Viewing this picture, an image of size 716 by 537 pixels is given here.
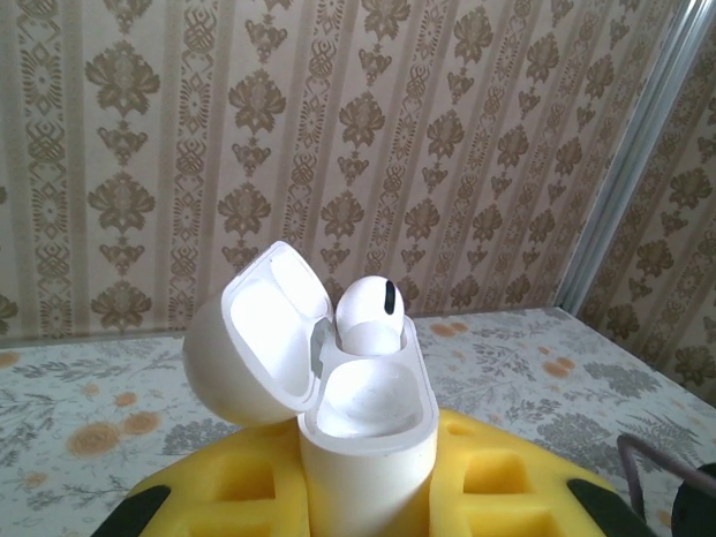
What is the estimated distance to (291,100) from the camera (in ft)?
1.80

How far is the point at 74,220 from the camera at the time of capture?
50.2 cm

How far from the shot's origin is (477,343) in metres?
0.72

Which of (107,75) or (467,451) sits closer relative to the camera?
(467,451)

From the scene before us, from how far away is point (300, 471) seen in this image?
2.55 inches

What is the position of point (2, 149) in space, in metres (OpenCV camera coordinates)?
(-0.356, -0.119, 0.446)

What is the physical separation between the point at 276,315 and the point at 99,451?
0.42m

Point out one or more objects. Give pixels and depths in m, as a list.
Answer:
- lid [251,337]: 0.063 m
- white charging case [367,451]: 0.059 m

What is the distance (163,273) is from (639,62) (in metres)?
0.85

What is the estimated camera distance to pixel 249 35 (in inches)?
19.59

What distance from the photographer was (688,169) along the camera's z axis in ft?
2.54

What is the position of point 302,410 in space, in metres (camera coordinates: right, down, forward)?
(-0.008, 0.020, 0.063)

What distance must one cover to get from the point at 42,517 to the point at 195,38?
0.46 m

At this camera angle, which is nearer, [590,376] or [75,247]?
[75,247]

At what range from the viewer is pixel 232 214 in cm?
57.9

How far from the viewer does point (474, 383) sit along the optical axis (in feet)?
2.02

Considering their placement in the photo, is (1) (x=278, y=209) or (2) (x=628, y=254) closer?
(1) (x=278, y=209)

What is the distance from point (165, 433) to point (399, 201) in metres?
0.44
